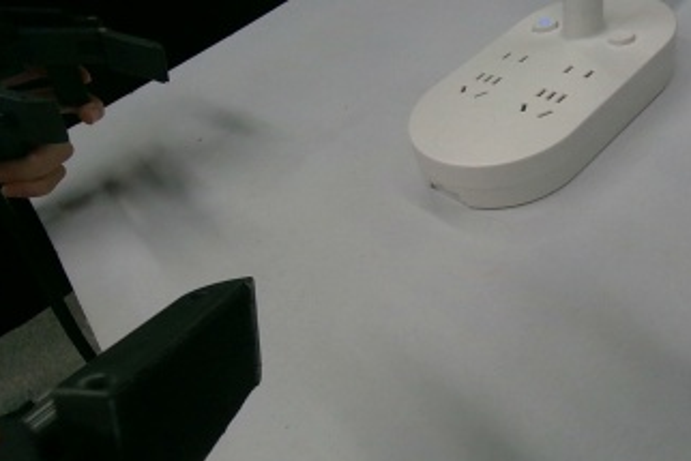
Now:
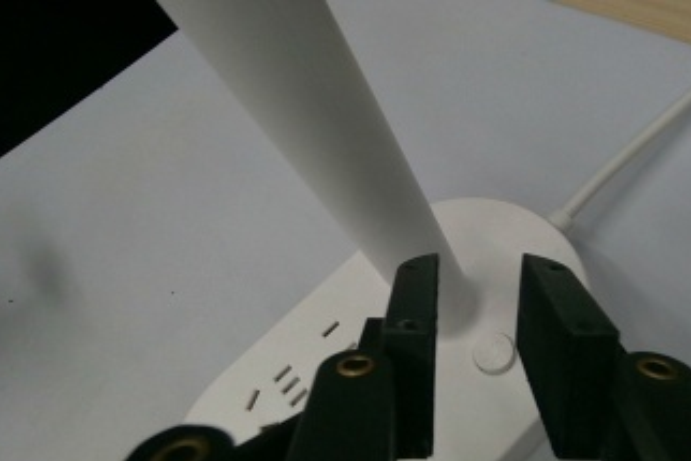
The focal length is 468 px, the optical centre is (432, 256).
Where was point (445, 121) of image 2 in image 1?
[536, 0]
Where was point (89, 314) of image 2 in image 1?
[278, 130]
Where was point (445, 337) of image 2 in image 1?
[582, 38]
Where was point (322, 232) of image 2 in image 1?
[462, 59]
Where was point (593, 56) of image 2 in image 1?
out of view
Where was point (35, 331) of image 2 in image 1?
[232, 148]
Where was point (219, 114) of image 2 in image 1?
[352, 28]
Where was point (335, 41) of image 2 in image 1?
out of view
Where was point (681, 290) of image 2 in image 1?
out of view
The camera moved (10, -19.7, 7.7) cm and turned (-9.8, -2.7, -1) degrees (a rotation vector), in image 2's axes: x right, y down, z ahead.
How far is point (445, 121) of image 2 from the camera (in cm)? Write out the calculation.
Match in image 1: (536, 0)
Lens distortion: small
Without the rotation = (536, 0) rotated by (9.8, 2.7, 1) degrees = (579, -118)
Disparity in y = -118 - 121 = -239 px
Pixels from centre = -118 - 256 = -374 px
Depth = (focal length * move down - pixels from centre * move ahead) / disparity = (468 * (-19.7) - (-374) * 7.7) / (-239) = (-9219.6 - (-2879.8)) / (-239) = -6339.8 / (-239) = 26.5 cm
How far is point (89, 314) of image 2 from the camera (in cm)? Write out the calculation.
Match in image 1: (278, 130)
Lens distortion: small
Without the rotation = (278, 130) rotated by (9.8, 2.7, 1) degrees = (296, 39)
Disparity in y = 39 - 314 = -275 px
Pixels from centre = 39 - 256 = -217 px
Depth = (focal length * move down - pixels from centre * move ahead) / disparity = (468 * (-19.7) - (-217) * 7.7) / (-275) = (-9219.6 - (-1670.9)) / (-275) = -7548.7 / (-275) = 27.4 cm
